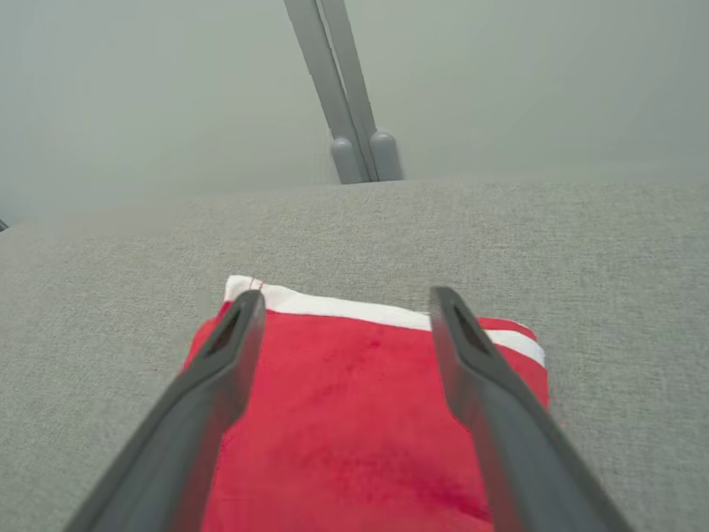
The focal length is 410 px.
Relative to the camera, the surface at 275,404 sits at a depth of 17.3 centimeters.
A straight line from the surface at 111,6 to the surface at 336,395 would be 67.4 centimeters long.
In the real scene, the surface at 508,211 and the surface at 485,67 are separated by 34.2 centimeters, point to point.
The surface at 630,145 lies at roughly 58.6 centimeters from the camera.
